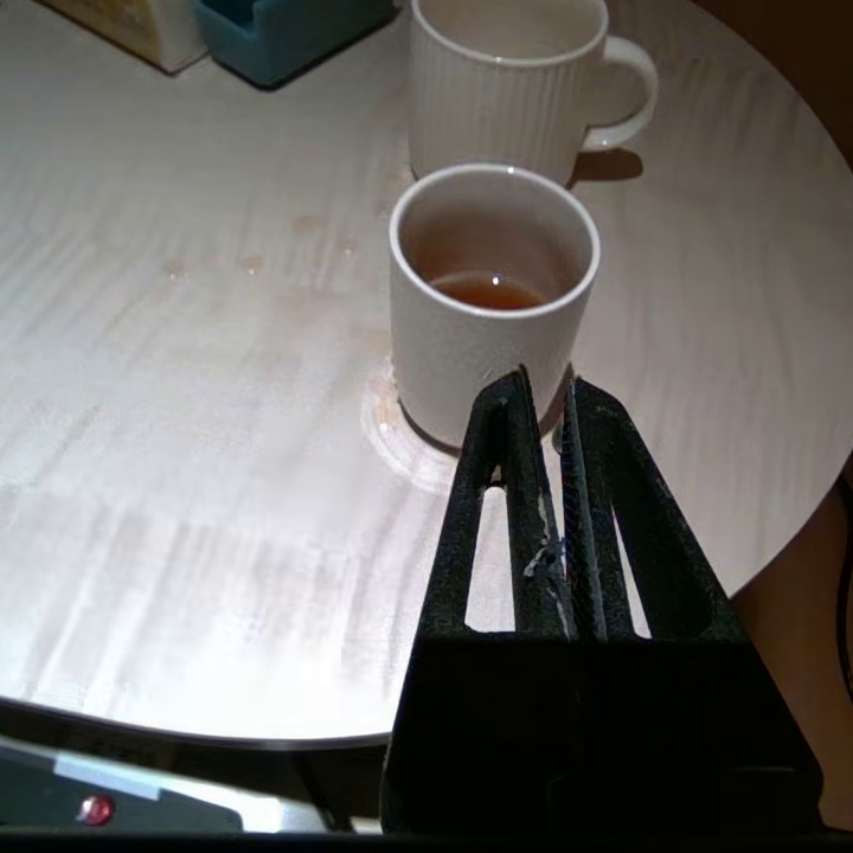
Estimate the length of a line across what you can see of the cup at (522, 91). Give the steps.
Actual span ≈ 12.3 cm
Edges: (412, 91), (656, 91)
Span in the image = 656 − 412 = 244 px
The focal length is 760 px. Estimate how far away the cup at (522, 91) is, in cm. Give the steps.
Distance from the camera = focal length × actual span / span in the image = 760 × 12.3 / 244 = 38.3 cm
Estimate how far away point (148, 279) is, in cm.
37.2
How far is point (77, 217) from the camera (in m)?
0.389
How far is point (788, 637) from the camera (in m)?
0.635
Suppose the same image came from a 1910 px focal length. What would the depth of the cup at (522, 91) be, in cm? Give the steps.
Distance from the camera = focal length × actual span / span in the image = 1910 × 12.3 / 244 = 96.3 cm
